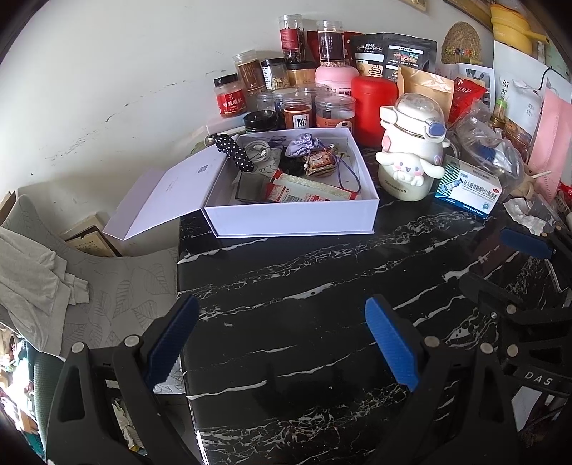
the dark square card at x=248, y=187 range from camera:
32.8 centimeters
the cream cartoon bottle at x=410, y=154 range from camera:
24.6 centimeters
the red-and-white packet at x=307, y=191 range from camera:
32.7 centimeters
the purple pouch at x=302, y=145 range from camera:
36.3 centimeters
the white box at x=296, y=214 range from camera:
27.3 centimeters
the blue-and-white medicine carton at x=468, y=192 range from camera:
27.1 centimeters
